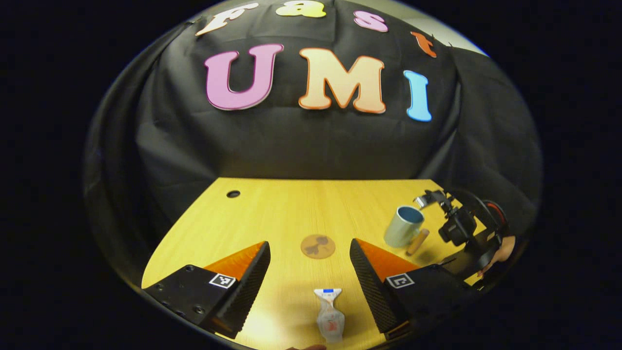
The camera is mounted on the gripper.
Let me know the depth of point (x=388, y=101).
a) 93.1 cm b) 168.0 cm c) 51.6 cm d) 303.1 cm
c) 51.6 cm
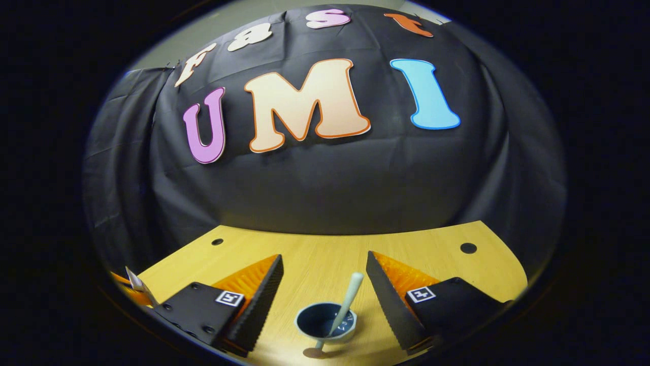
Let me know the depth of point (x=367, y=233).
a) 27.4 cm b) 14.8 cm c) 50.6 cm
c) 50.6 cm
